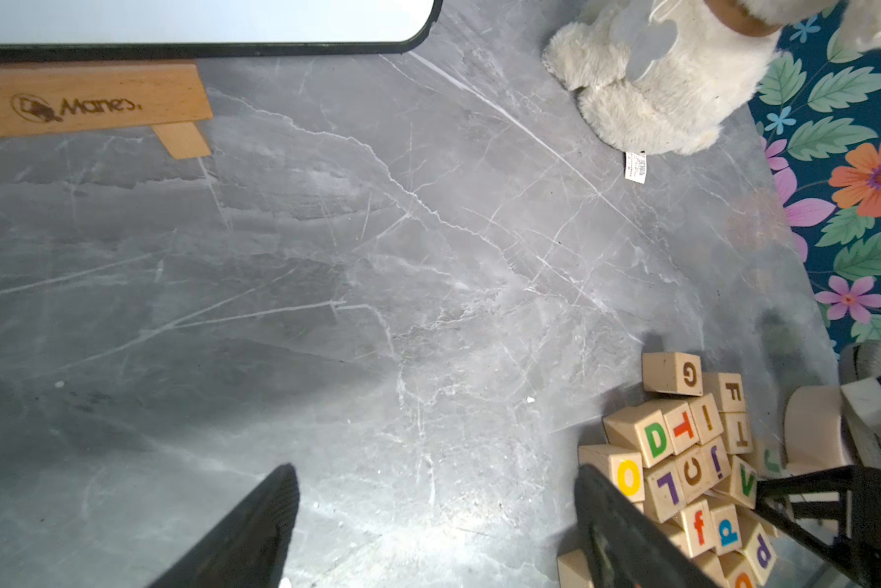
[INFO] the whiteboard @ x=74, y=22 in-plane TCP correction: 14 centimeters left; 12 centimeters up
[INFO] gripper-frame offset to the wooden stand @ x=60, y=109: 14 centimeters left; 9 centimeters up; 8 centimeters forward
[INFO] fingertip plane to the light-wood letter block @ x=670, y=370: 14 centimeters
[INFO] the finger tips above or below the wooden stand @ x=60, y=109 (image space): below
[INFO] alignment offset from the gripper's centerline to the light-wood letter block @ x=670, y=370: 18 centimeters right; 8 centimeters down
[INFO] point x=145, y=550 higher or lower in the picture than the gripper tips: lower
